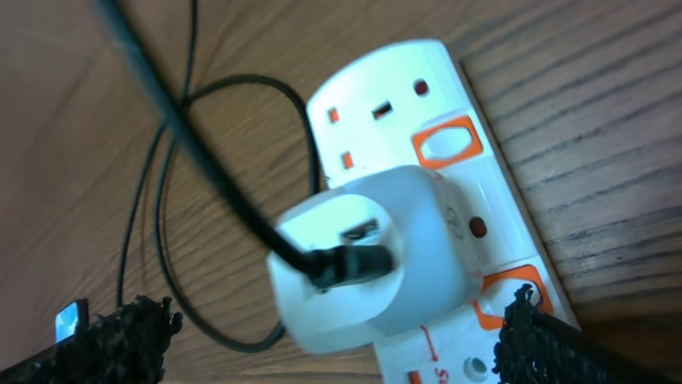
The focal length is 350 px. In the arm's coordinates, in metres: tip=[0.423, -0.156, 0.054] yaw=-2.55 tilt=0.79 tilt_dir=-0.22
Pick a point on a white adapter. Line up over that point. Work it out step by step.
White adapter: at (432, 251)
Spot straight below the gripper: (346, 314)
Gap right in the image ≈ 0.024 m
Gap up in the image ≈ 0.018 m
Image right, in the arm's axes = (cos(yaw), sin(yaw)) = (cos(-2.55), sin(-2.55)) = (-0.830, -0.558)
Image up, in the arm's axes = (-sin(yaw), cos(yaw)) = (0.558, -0.830)
Move = gap right × image right + gap up × image up = 0.024 × (-0.830, -0.558) + 0.018 × (0.558, -0.830) = (-0.010, -0.028) m
Target = tip + move = (0.423, -0.156) + (-0.010, -0.028) = (0.413, -0.184) m
Length of the move = √((-0.010)² + (-0.028)²) = 0.030 m
Lined up before moving (within 0.02 m)? 0.030 ≥ 0.02, so no
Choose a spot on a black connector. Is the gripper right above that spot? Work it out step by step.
Black connector: at (352, 261)
Spot straight below the gripper: (346, 314)
Gap right in the image ≈ 0.014 m
Gap up in the image ≈ 0.017 m
Image right, in the arm's axes = (cos(yaw), sin(yaw)) = (cos(-2.55), sin(-2.55)) = (-0.830, -0.558)
Image up, in the arm's axes = (-sin(yaw), cos(yaw)) = (0.558, -0.830)
Move = gap right × image right + gap up × image up = 0.014 × (-0.830, -0.558) + 0.017 × (0.558, -0.830) = (-0.002, -0.022) m
Target = tip + move = (0.423, -0.156) + (-0.002, -0.022) = (0.421, -0.178) m
Length of the move = √((-0.002)² + (-0.022)²) = 0.022 m
Lined up (within 0.02 m)? 0.022 ≥ 0.02, so no
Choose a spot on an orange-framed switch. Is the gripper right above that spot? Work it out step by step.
Orange-framed switch: at (448, 144)
Spot straight below the gripper: (346, 314)
Gap right in the image ≈ 0.020 m
Gap up in the image ≈ 0.054 m
Image right, in the arm's axes = (cos(yaw), sin(yaw)) = (cos(-2.55), sin(-2.55)) = (-0.830, -0.558)
Image up, in the arm's axes = (-sin(yaw), cos(yaw)) = (0.558, -0.830)
Move = gap right × image right + gap up × image up = 0.020 × (-0.830, -0.558) + 0.054 × (0.558, -0.830) = (0.014, -0.056) m
Target = tip + move = (0.423, -0.156) + (0.014, -0.056) = (0.437, -0.212) m
Length of the move = √(0.014² + (-0.056)²) = 0.058 m
Lined up (within 0.02 m)? 0.058 ≥ 0.02, so no
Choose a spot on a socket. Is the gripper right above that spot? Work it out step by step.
Socket: at (426, 97)
Spot straight below the gripper: (346, 314)
Gap right in the image ≈ 0.013 m
Gap up in the image ≈ 0.073 m
Image right, in the arm's axes = (cos(yaw), sin(yaw)) = (cos(-2.55), sin(-2.55)) = (-0.830, -0.558)
Image up, in the arm's axes = (-sin(yaw), cos(yaw)) = (0.558, -0.830)
Move = gap right × image right + gap up × image up = 0.013 × (-0.830, -0.558) + 0.073 × (0.558, -0.830) = (0.030, -0.068) m
Target = tip + move = (0.423, -0.156) + (0.030, -0.068) = (0.453, -0.224) m
Length of the move = √(0.030² + (-0.068)²) = 0.074 m
Lined up (within 0.02 m)? 0.074 ≥ 0.02, so no
